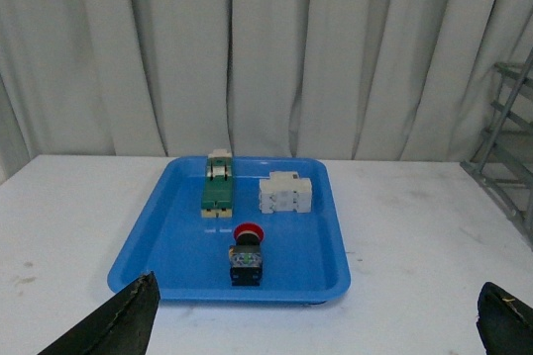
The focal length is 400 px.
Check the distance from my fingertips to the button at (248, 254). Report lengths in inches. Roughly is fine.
Approximately 14 inches.
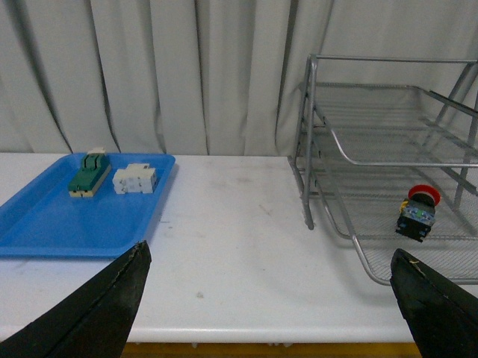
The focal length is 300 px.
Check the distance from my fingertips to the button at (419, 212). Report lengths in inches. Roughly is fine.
Approximately 13 inches.
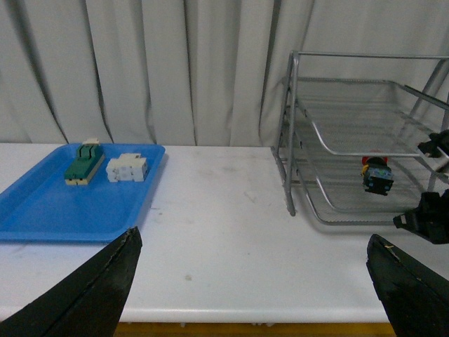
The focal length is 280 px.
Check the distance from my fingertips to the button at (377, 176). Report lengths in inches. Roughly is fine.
Approximately 16 inches.
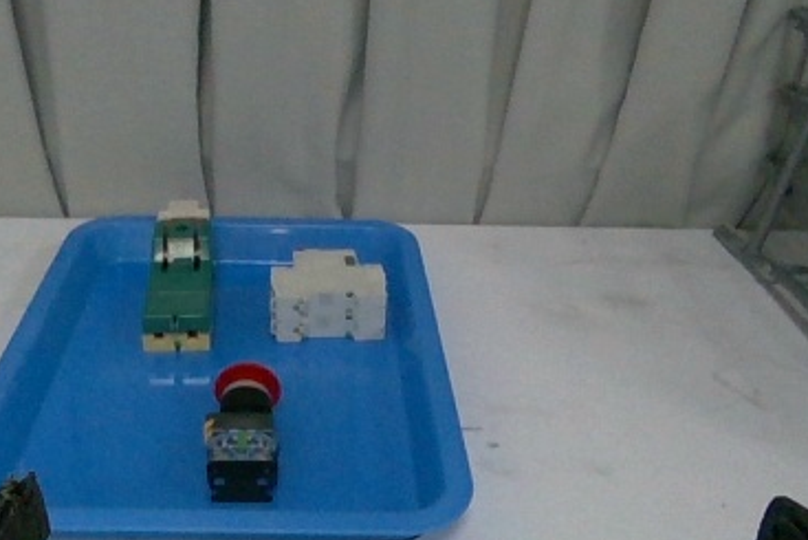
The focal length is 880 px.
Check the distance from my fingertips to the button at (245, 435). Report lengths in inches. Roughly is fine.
Approximately 14 inches.
